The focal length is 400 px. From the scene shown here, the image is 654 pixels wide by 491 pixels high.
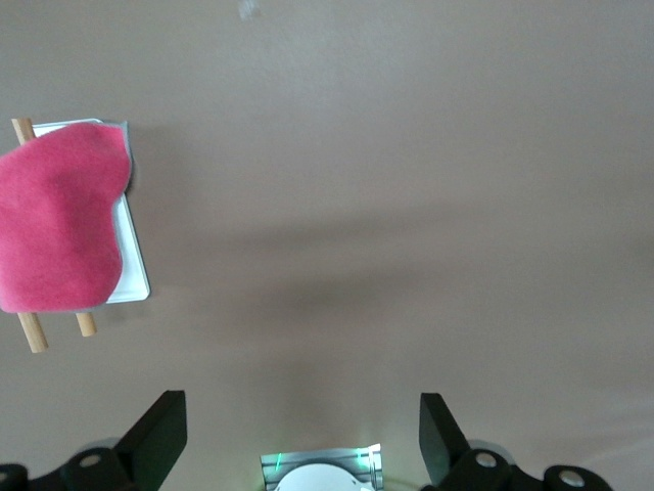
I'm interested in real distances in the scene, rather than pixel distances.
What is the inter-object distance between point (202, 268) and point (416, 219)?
293 mm

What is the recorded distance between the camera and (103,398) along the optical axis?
0.597 meters

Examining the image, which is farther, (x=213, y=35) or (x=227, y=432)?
(x=227, y=432)

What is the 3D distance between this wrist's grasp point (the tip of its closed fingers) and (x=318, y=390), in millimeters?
456

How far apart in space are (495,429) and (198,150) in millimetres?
599

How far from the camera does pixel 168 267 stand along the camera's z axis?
535mm

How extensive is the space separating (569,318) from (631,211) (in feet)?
0.541

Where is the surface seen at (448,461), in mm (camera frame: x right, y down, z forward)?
(34, 62, 115)

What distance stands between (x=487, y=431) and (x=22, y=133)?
720 millimetres

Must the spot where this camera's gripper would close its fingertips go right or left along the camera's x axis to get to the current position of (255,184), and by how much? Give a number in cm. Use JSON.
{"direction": "left", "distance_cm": 8.4}

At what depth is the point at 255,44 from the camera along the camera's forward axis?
455 mm

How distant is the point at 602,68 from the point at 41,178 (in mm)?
631

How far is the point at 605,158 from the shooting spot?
19.51 inches

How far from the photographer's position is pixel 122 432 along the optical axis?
61.5cm

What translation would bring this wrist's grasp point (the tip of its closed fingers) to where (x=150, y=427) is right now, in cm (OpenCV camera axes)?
(-4.5, -0.8, -4.3)

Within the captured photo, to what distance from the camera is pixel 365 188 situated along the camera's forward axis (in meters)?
0.505

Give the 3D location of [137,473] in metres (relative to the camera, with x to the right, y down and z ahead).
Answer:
(-0.056, 0.065, 0.114)

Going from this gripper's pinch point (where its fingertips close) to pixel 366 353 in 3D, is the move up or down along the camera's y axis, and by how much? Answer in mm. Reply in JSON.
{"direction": "down", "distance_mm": 88}

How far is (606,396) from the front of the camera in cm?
60.2

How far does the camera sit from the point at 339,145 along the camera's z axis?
48.9cm

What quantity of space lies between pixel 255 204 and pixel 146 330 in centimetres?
24.7

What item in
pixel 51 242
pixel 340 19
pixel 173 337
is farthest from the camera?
pixel 173 337

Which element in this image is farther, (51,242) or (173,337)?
(173,337)

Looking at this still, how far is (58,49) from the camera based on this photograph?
1.493ft

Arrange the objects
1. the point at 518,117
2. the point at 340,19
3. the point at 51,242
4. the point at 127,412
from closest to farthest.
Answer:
the point at 51,242 → the point at 340,19 → the point at 518,117 → the point at 127,412

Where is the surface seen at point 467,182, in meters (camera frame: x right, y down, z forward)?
(0.175, -0.086, 0.504)

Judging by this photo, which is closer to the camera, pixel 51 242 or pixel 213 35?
pixel 51 242
